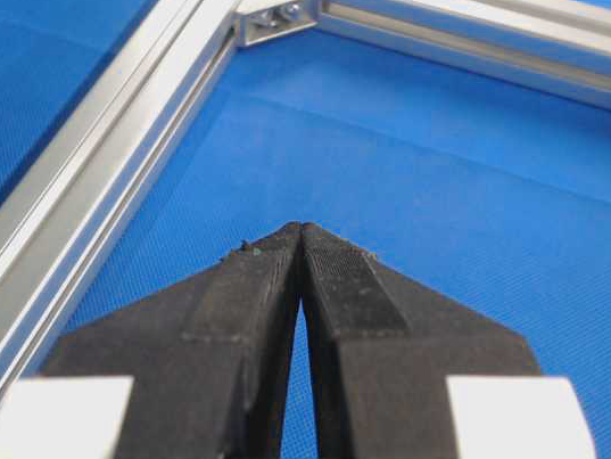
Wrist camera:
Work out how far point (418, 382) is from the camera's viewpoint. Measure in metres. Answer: ~0.070 m.
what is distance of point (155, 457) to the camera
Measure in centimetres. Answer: ~6.1 cm.
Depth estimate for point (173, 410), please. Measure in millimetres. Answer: ~66 mm.
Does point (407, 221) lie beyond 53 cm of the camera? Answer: Nope.
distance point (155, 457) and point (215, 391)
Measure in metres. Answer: ~0.009 m.
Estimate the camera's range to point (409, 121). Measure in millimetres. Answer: ~289 mm.
